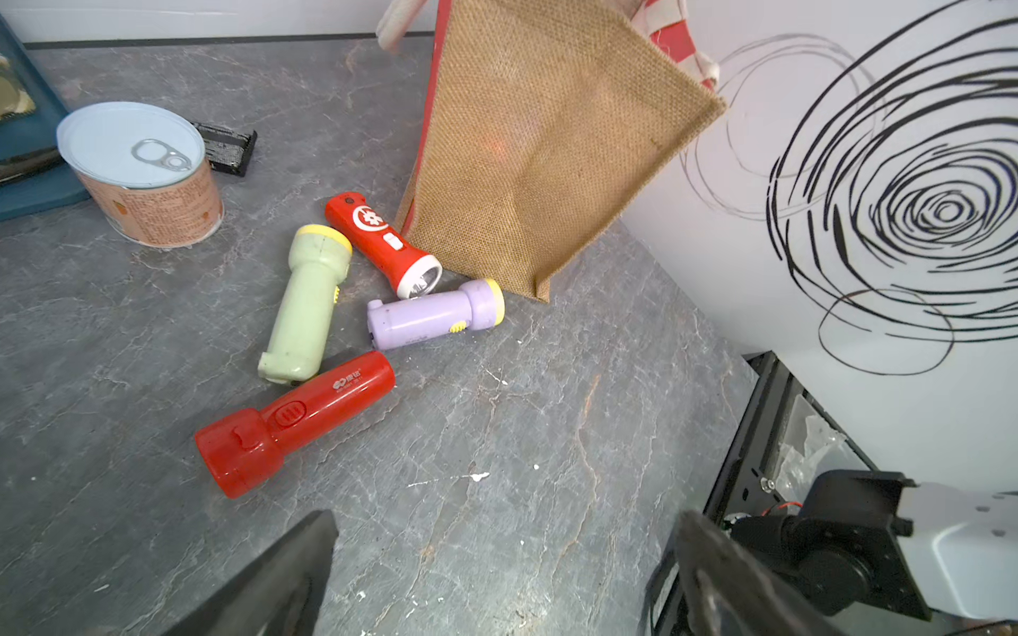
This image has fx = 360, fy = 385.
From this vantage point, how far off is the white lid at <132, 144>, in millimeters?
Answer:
248 mm
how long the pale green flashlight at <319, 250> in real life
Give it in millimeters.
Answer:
122 mm
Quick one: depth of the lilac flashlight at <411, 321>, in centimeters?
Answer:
30.2 cm
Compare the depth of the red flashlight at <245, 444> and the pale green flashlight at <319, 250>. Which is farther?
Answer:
the pale green flashlight
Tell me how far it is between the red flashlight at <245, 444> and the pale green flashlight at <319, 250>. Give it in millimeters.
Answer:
144 mm
